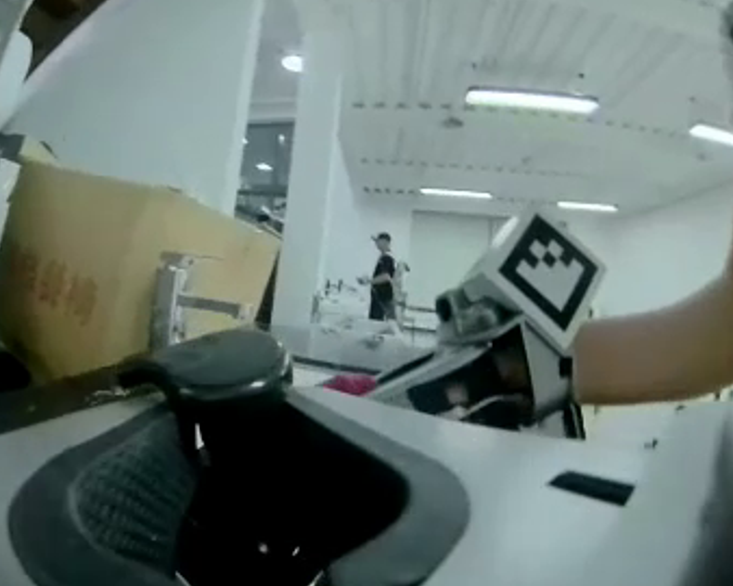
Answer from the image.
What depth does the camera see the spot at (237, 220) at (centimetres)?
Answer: 62.5 cm
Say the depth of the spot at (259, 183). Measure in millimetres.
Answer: 3742 mm
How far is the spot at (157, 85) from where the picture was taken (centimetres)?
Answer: 99.7 cm
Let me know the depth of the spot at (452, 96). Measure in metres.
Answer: 3.115 m
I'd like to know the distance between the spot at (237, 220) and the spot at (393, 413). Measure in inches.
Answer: 24.5 in
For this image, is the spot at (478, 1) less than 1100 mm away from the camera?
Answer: No
